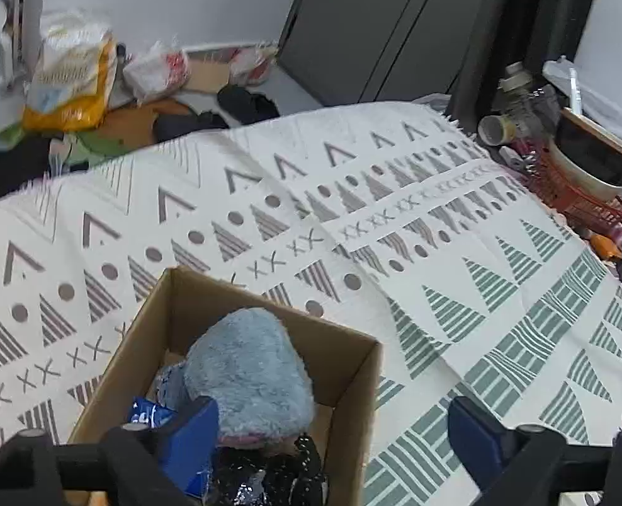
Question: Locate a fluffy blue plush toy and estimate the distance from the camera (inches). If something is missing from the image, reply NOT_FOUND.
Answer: (x=252, y=370), 10 inches

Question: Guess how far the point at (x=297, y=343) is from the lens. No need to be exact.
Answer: 12 inches

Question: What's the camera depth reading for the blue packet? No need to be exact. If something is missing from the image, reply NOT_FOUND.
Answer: 11 inches

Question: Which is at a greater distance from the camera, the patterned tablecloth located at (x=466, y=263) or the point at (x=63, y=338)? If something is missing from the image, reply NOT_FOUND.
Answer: the patterned tablecloth located at (x=466, y=263)

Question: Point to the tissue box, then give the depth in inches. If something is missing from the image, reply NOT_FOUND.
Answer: NOT_FOUND

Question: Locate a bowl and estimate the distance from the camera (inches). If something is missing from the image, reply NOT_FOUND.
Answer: (x=585, y=169), 25 inches

